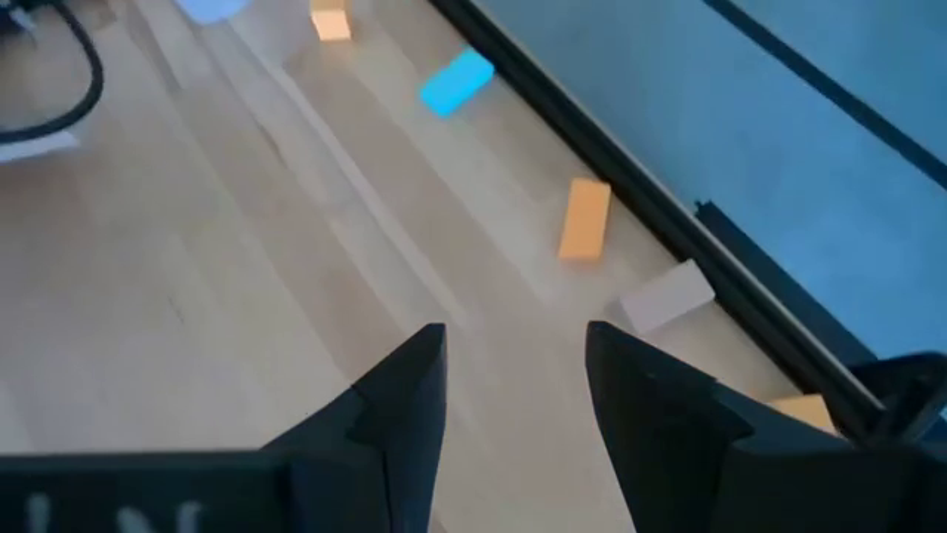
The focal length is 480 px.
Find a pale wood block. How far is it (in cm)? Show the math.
Location: (666, 296)
Opposite edges: (657, 278), (676, 317)
Apparent size = sqrt((676 - 657)^2 + (317 - 278)^2) = 43 px
Physical size ≈ 2.8 cm
Depth = focal length * physical size / apparent size = 480 * 2.8 / 43 = 31.3 cm
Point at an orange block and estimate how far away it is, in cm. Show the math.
Location: (585, 219)
Opposite edges: (566, 217), (607, 225)
Apparent size = sqrt((607 - 566)^2 + (225 - 217)^2) = 42 px
Physical size ≈ 3.0 cm
Depth = focal length * physical size / apparent size = 480 * 3.0 / 42 = 34.3 cm
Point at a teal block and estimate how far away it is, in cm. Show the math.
Location: (455, 82)
Opposite edges: (427, 107), (484, 58)
Apparent size = sqrt((484 - 427)^2 + (107 - 58)^2) = 75 px
Physical size ≈ 6.6 cm
Depth = focal length * physical size / apparent size = 480 * 6.6 / 75 = 42.2 cm
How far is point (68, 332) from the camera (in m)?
0.34
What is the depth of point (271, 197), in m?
0.38
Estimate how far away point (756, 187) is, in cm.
125.5
